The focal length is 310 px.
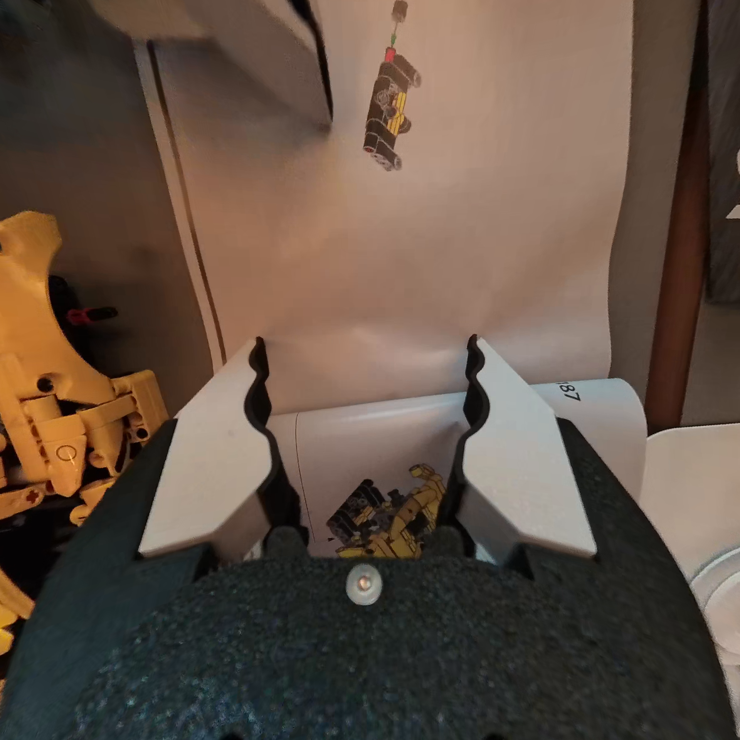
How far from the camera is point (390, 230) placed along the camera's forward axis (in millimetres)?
135

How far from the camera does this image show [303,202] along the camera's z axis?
0.13 m

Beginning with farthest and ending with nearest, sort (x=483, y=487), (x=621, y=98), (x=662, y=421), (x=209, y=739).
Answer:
(x=662, y=421) > (x=621, y=98) > (x=483, y=487) > (x=209, y=739)

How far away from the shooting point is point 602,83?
0.416 feet

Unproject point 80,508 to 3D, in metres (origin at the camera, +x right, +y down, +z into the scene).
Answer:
(-0.114, 0.054, 0.122)

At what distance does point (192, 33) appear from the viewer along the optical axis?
0.315 ft

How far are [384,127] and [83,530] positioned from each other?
161 mm

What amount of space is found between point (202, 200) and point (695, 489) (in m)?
0.29

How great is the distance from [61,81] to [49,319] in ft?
0.34

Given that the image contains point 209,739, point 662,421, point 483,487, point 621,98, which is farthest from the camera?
point 662,421

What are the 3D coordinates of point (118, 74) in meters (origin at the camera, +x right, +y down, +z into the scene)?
(-0.103, -0.122, 0.128)

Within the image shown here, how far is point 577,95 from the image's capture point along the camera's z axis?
5.01 inches

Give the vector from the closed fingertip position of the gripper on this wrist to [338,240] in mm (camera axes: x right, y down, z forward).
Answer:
(-13, -42, -16)

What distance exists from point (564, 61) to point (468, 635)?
0.19 m

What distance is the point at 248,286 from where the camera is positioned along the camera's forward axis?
142 mm

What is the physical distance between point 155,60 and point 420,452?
7.69 inches

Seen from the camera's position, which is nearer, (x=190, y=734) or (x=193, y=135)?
(x=190, y=734)

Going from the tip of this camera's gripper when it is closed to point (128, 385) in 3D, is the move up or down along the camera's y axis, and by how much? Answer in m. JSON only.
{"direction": "down", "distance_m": 0.022}

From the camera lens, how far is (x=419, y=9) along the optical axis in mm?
122

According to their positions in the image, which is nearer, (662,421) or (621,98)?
(621,98)

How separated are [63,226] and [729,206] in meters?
0.29

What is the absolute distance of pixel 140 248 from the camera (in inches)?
5.59

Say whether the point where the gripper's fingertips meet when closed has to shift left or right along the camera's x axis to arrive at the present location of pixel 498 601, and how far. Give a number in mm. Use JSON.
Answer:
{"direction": "right", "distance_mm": 20}

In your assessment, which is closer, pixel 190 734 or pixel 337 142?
pixel 190 734

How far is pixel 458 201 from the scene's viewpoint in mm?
132

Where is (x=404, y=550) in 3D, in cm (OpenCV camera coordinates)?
(1.7, 9.1, 15.7)

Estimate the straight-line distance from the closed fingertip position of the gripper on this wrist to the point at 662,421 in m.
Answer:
0.16
